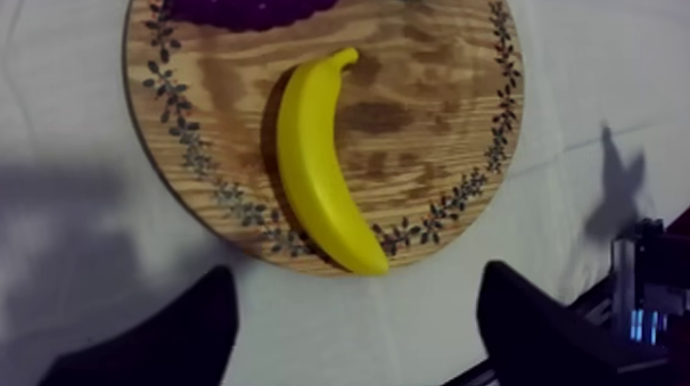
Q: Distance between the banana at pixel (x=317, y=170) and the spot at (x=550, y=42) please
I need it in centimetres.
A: 31.6 centimetres
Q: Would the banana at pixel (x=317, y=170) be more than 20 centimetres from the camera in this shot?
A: yep
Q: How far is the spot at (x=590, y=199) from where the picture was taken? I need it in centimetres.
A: 43.3 centimetres
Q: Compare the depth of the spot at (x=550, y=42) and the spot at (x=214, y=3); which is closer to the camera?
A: the spot at (x=214, y=3)
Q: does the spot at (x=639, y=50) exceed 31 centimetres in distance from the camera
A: yep
